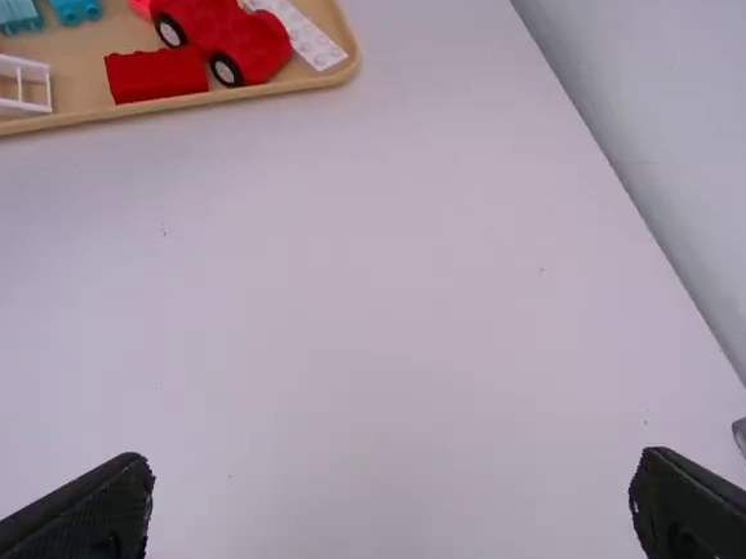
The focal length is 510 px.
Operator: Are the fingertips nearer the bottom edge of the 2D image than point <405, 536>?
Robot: No.
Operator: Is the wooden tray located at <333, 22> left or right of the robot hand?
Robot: In this image, the wooden tray located at <333, 22> sits on the gripper's left.
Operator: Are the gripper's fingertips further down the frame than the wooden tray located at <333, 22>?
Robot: Yes.
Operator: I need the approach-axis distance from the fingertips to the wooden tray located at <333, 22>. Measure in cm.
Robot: The axial distance from the jaws to the wooden tray located at <333, 22> is 41.3 cm.
